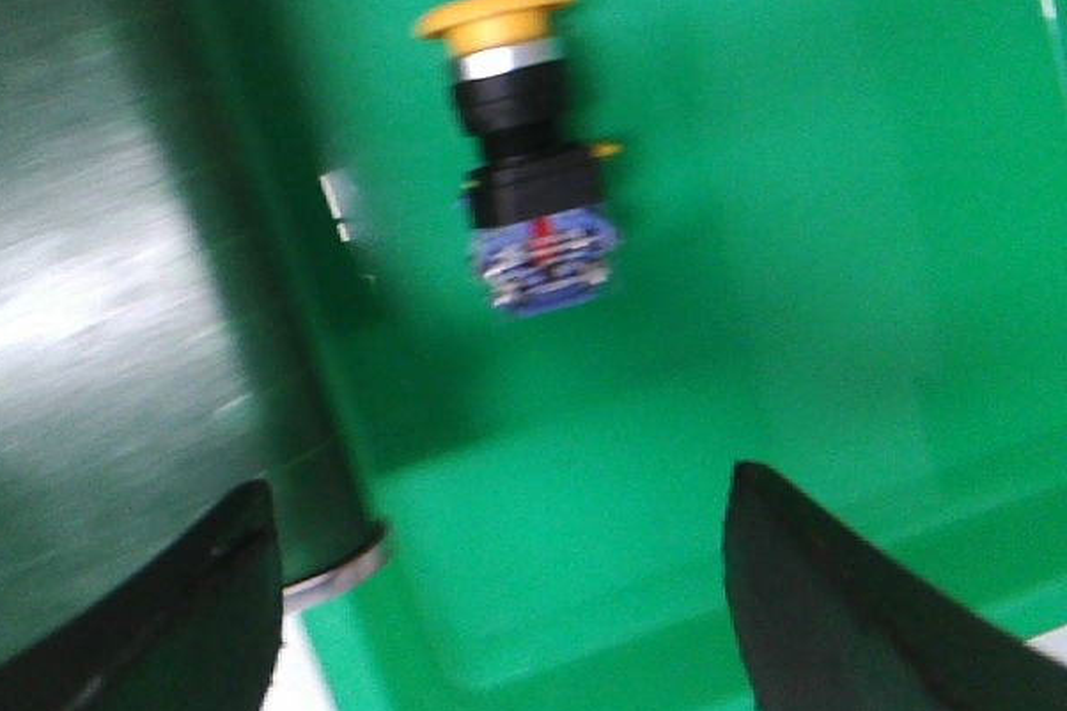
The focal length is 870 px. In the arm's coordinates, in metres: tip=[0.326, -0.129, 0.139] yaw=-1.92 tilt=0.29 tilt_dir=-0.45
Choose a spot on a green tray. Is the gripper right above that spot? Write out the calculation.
Green tray: at (825, 78)
Where the gripper would land: (498, 381)
Gap right in the image ≈ 0.094 m
Gap up in the image ≈ 0.082 m
Image right, in the arm's axes = (cos(yaw), sin(yaw)) = (cos(-1.92), sin(-1.92)) = (-0.342, -0.940)
Image up, in the arm's axes = (-sin(yaw), cos(yaw)) = (0.940, -0.342)
Move = gap right × image right + gap up × image up = 0.094 × (-0.342, -0.940) + 0.082 × (0.940, -0.342) = (0.045, -0.116) m
New position = tip + move = (0.326, -0.129) + (0.045, -0.116) = (0.371, -0.245) m
Distance to move = √(0.045² + (-0.116)²) = 0.124 m
Lined up (within 0.02 m)? 0.124 ≥ 0.02, so no
